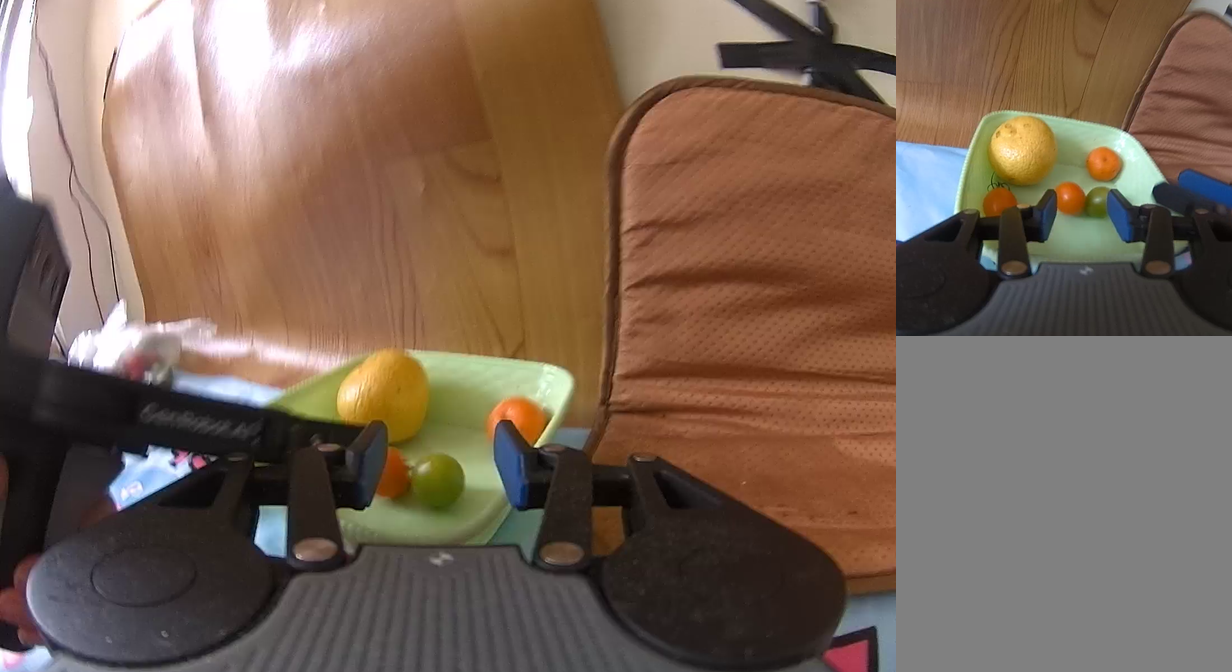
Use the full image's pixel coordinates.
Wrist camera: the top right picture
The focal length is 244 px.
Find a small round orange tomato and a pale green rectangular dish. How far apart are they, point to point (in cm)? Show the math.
Small round orange tomato: pixel (1069, 197), depth ≈ 20.8 cm
Pale green rectangular dish: pixel (1132, 142), depth ≈ 27.5 cm
Gap in the image plane ≈ 8.2 cm
Depth gap = 27.5 - 20.8 = 6.7 cm
Straight-line distance = sqrt(gap in the image plane^2 + depth gap^2) = sqrt(8.2^2 + 6.7^2) = 10.6 cm
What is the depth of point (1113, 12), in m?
0.241
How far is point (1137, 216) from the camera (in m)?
0.109
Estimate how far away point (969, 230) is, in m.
0.077
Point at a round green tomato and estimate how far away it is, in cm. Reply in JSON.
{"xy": [1097, 201], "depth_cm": 21.1}
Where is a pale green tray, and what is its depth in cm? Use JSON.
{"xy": [972, 156], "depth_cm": 17.5}
